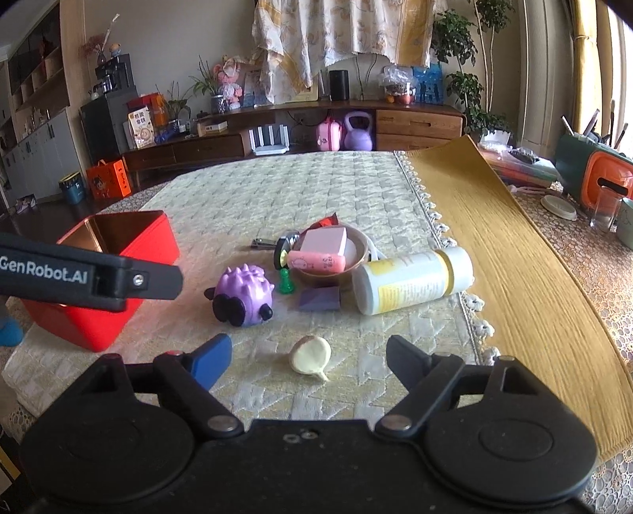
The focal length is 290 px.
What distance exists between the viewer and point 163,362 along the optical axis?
0.272 ft

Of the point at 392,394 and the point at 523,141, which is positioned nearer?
the point at 392,394

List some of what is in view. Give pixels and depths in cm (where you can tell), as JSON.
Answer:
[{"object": "spiky toy", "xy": [243, 295], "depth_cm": 23.1}, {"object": "box", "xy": [120, 249]}, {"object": "bowl", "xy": [356, 253], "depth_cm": 28.1}, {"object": "bottle", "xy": [412, 283], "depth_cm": 22.9}, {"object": "block", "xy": [325, 241], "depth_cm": 28.6}]

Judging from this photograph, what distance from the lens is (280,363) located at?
0.724 ft

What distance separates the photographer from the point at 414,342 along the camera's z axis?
22.4 centimetres

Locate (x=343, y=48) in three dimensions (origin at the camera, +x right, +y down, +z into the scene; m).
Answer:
(0.199, -1.334, 1.396)

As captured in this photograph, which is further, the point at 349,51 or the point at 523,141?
the point at 349,51

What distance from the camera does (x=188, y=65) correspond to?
66.87 inches

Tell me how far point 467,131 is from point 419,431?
67.32 inches

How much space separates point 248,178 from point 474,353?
19.81 inches

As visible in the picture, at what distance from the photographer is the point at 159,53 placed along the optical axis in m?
1.650

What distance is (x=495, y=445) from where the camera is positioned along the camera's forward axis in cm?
4.3

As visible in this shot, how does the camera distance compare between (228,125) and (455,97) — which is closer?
(455,97)

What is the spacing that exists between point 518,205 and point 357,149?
1.351m

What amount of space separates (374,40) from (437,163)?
1.330 metres

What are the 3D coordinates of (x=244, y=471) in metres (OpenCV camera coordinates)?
(-0.012, 0.036, 0.043)

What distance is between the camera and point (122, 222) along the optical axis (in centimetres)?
35.5

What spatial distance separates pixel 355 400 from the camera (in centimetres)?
18.9
